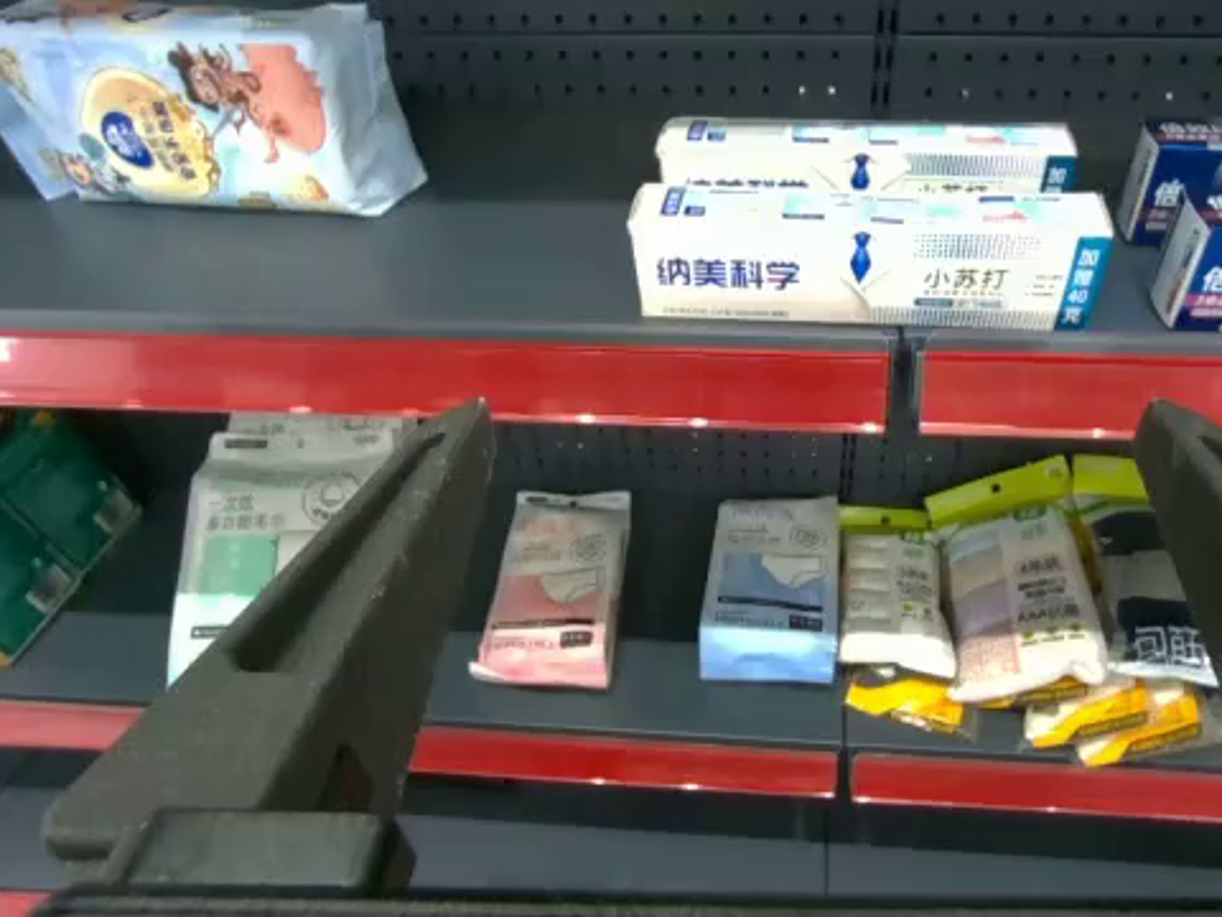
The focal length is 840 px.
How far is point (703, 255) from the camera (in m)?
0.39
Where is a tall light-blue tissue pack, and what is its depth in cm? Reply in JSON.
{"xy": [767, 632], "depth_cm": 72.2}
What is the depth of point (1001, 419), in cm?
39.8
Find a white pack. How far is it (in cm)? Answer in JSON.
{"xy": [1017, 582], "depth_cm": 72.5}
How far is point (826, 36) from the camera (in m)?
0.60
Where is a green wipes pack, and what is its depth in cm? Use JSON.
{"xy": [21, 449], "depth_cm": 76.7}
